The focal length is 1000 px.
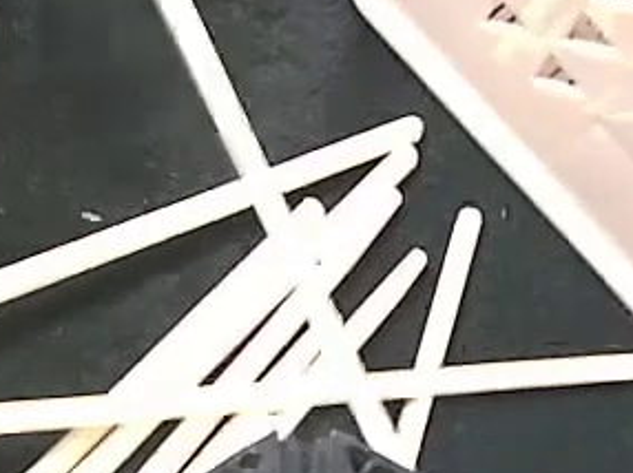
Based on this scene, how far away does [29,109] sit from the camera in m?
0.221

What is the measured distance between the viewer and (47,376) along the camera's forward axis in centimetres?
20.2

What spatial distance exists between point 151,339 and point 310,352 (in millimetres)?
33

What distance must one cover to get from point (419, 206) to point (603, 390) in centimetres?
5.8

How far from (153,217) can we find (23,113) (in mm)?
35

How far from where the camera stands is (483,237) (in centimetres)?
22.5

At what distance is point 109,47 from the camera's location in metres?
0.228

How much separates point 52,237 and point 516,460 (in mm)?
108

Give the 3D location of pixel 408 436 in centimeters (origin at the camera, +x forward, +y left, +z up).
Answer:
(20.8, -1.9, -4.2)

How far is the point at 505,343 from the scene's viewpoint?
21.9 centimetres

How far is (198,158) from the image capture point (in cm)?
22.2

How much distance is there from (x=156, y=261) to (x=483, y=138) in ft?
0.258

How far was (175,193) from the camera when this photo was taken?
0.219 meters

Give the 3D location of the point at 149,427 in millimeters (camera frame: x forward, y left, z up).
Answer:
(200, 33, -38)

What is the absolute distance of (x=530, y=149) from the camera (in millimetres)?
227

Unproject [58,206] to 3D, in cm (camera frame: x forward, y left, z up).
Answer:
(21.4, 5.3, 0.6)

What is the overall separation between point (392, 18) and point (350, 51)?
1.2 centimetres

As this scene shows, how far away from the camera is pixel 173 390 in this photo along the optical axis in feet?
0.666
